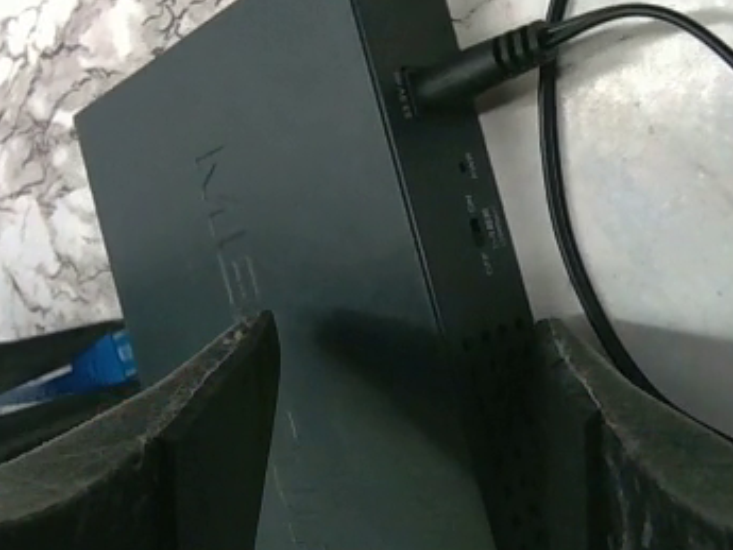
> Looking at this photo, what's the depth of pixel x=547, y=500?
~132 mm
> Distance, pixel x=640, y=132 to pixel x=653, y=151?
~4 mm
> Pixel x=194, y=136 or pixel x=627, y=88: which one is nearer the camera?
Pixel x=627, y=88
